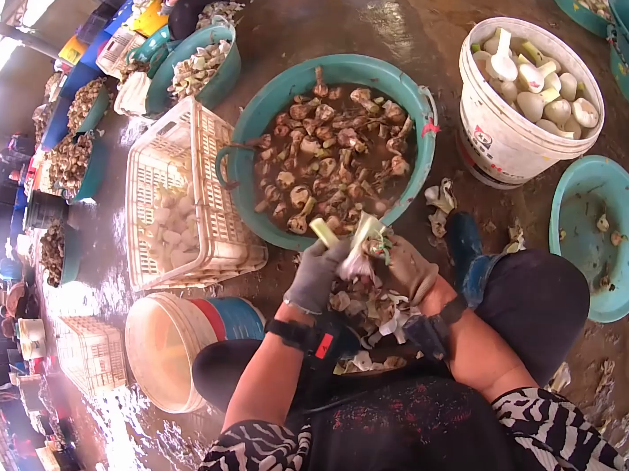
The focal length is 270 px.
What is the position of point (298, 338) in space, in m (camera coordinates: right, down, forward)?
(-0.023, 0.143, 0.360)

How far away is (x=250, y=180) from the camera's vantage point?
2.392ft

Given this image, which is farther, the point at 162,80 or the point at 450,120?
the point at 162,80

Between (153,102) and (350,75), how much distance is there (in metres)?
0.918

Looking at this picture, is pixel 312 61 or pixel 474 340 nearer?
pixel 474 340

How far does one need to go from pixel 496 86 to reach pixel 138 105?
1.379m

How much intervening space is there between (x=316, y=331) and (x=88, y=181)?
7.004ft

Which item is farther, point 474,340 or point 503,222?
point 503,222

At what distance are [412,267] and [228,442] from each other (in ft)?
1.031

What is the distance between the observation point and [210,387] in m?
0.412

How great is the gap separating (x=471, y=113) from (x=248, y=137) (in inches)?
23.22

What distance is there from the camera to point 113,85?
5.215 feet

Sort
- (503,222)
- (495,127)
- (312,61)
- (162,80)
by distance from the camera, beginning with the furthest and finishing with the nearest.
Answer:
(162,80) → (312,61) → (503,222) → (495,127)

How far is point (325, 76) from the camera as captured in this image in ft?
2.234

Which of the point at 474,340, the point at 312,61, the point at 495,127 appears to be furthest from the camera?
the point at 312,61

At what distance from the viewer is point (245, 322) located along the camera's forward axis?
0.692 meters

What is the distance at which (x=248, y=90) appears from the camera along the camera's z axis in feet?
3.253

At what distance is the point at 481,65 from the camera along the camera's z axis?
35.5 centimetres

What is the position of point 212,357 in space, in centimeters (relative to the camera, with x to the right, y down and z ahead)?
(-17.9, 21.2, 42.0)

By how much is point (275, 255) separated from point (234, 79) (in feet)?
2.554

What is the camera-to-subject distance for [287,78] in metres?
0.681

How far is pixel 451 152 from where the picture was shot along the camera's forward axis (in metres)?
0.648

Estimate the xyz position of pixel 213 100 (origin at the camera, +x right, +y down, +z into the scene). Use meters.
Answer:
(-0.413, -0.560, 0.968)
